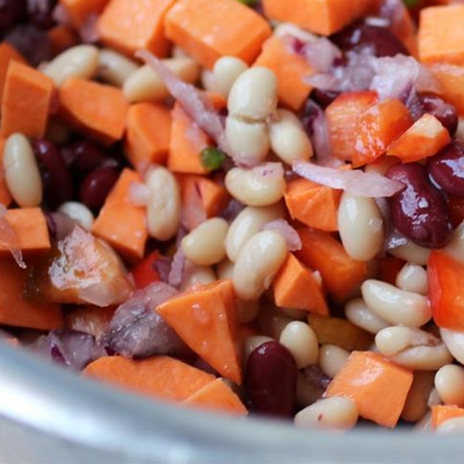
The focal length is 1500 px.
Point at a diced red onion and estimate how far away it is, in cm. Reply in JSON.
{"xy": [349, 180], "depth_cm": 25.1}
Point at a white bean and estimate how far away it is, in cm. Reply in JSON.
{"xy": [22, 172], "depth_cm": 26.4}
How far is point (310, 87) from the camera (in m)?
0.272
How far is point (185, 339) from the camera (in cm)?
24.6
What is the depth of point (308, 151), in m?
0.262
